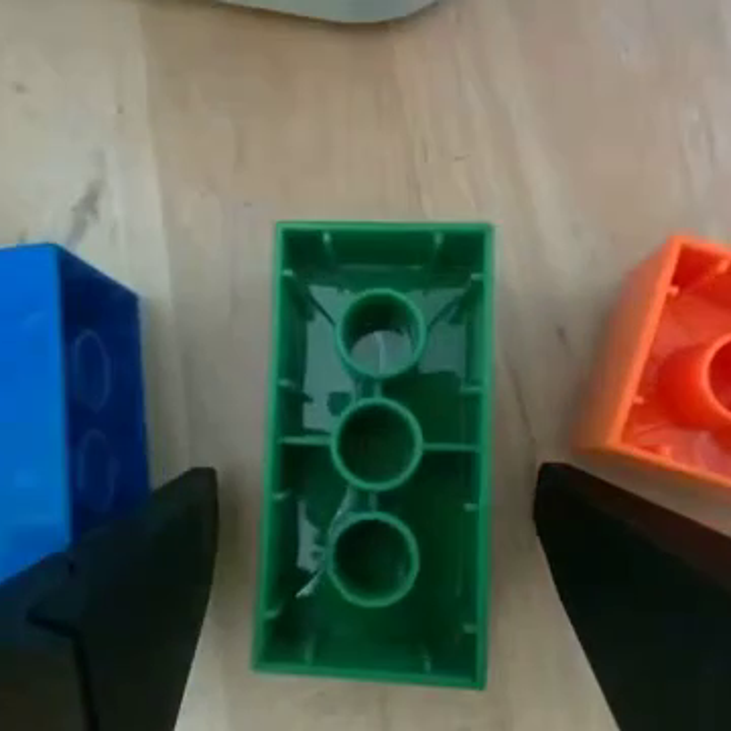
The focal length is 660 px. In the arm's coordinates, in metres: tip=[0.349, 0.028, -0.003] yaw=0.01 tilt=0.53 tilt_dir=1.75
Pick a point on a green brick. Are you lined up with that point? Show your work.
Green brick: pixel (374, 541)
Where the gripper would land: (374, 486)
Offset right in the image ≈ 0.000 m
Offset up in the image ≈ -0.008 m
Image right, in the arm's axes = (cos(yaw), sin(yaw)) = (cos(0.01), sin(0.01)) = (1.000, 0.010)
Image up, in the arm's axes = (-sin(yaw), cos(yaw)) = (-0.010, 1.000)
Move = offset right · image right + offset up · image up = 0.000 · (1.000, 0.010) + (-0.008) · (-0.010, 1.000) = (0.000, -0.008) m
New position = tip + move = (0.349, 0.028) + (0.000, -0.008) = (0.349, 0.020) m
Distance to move = √(0.000² + (-0.008)²) = 0.008 m
Lined up (within 0.02 m)? 0.008 < 0.02, so yes
